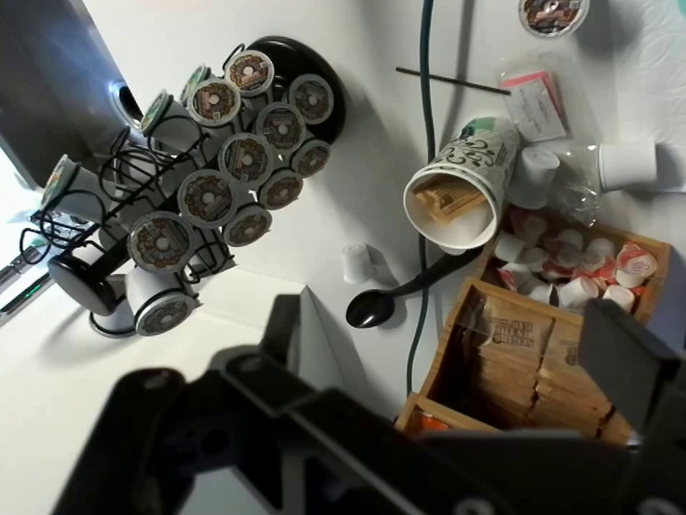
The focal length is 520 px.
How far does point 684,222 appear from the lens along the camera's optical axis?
1.647 ft

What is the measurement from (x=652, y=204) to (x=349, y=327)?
1.759ft

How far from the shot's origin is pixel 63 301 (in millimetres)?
1085

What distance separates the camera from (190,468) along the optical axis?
111mm

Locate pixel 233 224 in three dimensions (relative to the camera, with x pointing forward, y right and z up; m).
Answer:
(0.469, -0.098, 0.030)

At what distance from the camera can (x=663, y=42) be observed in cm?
40.9

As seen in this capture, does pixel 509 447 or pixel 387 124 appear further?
pixel 387 124

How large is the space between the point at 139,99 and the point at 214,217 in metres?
0.44

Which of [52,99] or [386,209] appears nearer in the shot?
[386,209]

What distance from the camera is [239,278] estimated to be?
0.96 m

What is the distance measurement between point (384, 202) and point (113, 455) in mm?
603

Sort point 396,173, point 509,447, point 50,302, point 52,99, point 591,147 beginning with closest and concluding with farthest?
point 509,447 → point 591,147 → point 396,173 → point 52,99 → point 50,302

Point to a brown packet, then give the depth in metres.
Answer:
(451, 199), 0.474 metres

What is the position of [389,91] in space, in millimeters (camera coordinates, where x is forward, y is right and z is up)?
(558, 50, 176)

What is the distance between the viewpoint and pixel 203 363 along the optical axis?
85.5 cm

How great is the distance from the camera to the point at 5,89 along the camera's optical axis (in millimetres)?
884

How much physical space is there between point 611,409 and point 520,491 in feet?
1.46

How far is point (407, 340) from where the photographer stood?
859 mm
